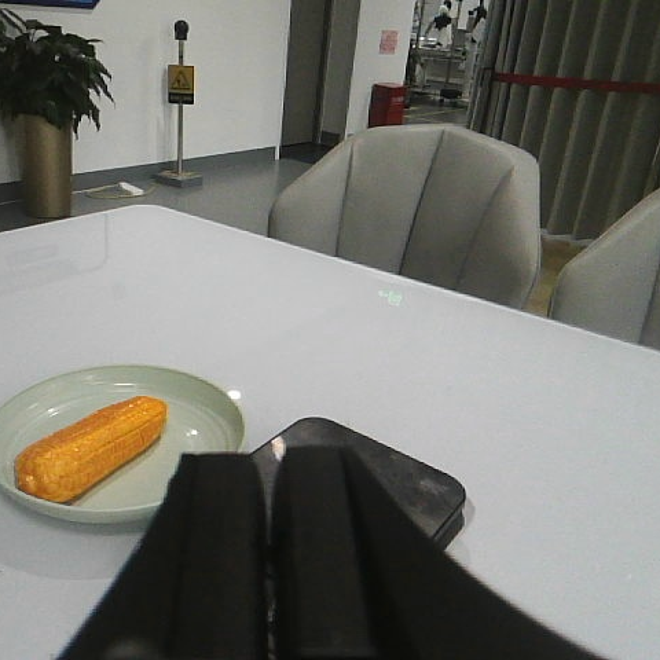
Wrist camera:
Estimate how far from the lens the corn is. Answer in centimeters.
44.9 centimetres.
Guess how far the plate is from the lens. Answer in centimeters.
56.3 centimetres.
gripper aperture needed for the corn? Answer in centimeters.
4.3 centimetres.
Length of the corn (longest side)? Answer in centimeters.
12.5 centimetres.
